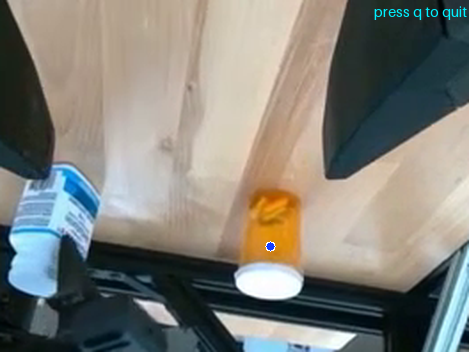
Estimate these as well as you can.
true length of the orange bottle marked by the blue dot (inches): 3.0
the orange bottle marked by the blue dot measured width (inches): 1.6
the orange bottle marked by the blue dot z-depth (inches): 15.1
